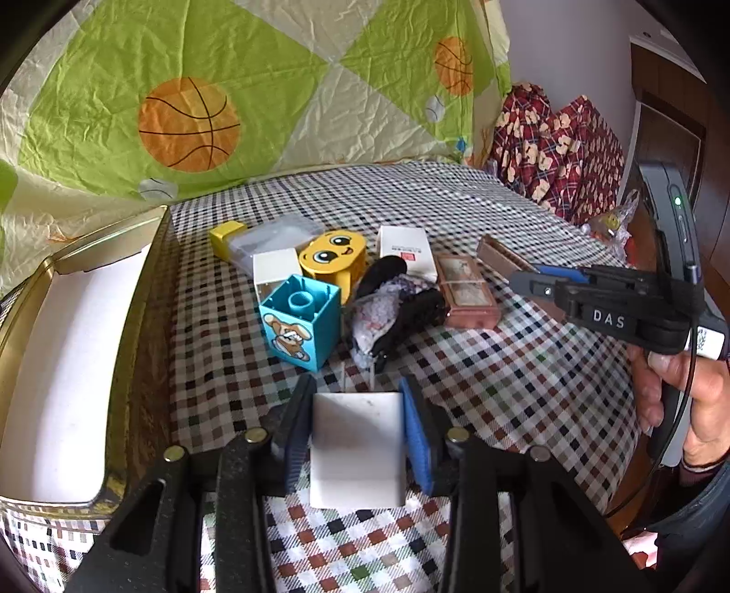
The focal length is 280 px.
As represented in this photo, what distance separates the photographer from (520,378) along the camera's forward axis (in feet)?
0.503

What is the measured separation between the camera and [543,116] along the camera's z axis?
0.569 meters

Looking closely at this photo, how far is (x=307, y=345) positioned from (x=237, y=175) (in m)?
0.380

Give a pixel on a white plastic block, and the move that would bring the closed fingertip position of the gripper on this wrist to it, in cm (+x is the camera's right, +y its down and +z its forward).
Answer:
[357, 452], offset (0.0, 1.8, -3.5)

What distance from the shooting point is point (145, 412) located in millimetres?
96

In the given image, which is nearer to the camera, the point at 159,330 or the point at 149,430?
the point at 149,430

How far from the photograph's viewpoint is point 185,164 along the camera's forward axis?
31.3 cm

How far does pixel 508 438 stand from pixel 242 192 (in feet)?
1.477

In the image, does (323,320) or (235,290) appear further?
(235,290)

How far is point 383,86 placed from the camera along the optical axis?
1.281 feet

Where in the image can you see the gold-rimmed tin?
[69,365]

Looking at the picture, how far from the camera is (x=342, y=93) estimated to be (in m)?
0.369

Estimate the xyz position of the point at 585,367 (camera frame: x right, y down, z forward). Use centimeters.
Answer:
(17.5, 4.3, 15.7)

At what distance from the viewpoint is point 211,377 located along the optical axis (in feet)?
0.471

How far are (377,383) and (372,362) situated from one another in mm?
14

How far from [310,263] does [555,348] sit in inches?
7.49

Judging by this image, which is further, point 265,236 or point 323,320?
point 265,236

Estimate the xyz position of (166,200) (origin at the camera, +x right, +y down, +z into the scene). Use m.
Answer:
(-0.308, -0.180, 0.349)

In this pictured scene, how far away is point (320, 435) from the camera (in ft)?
0.327
